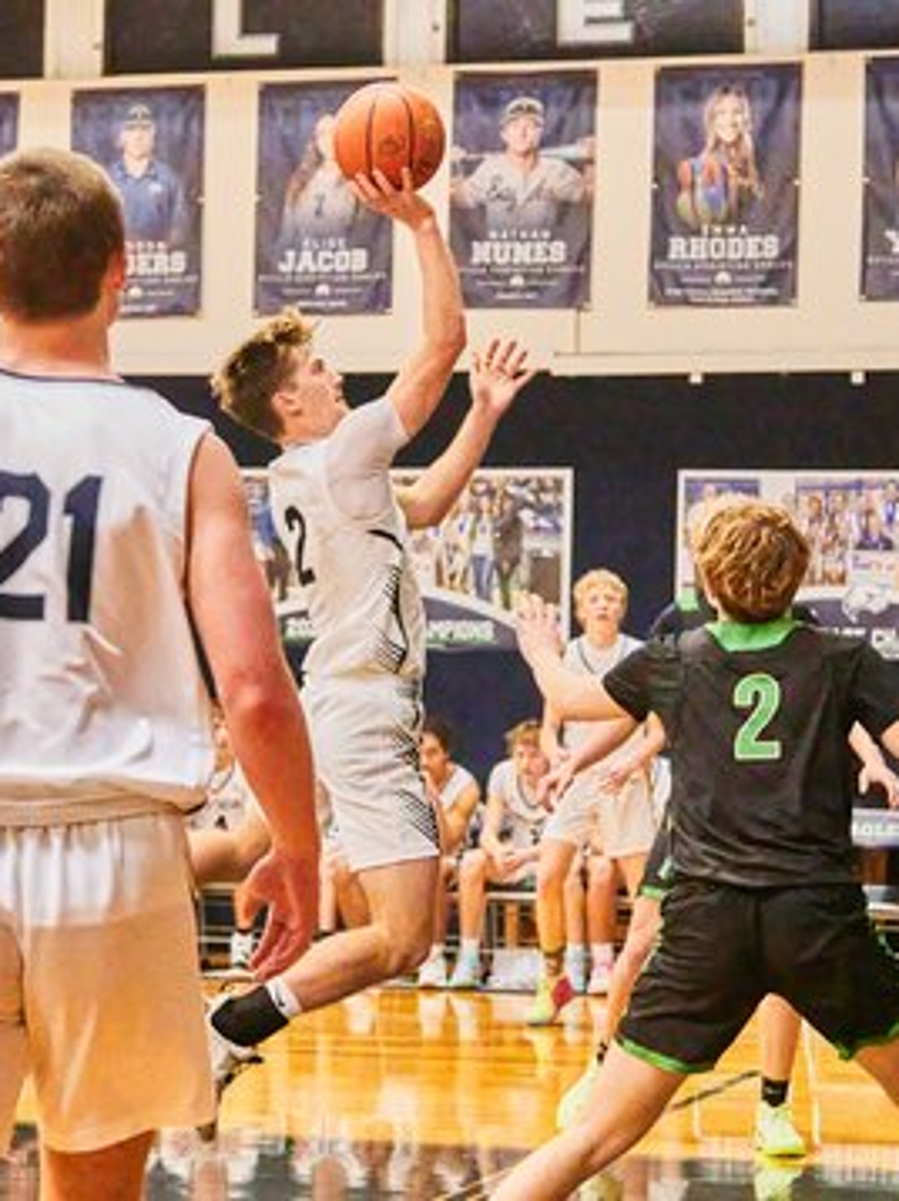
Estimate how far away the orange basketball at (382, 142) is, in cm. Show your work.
Opposite edges: (331, 135), (446, 135)
Real size ~ 30.1 cm
Size in pixels = 446 - 331 = 115 px
Focal length ~ 2790 px
Distance = focal length * real size / size in pixels = 2790 * 30.1 / 115 = 730.3 cm
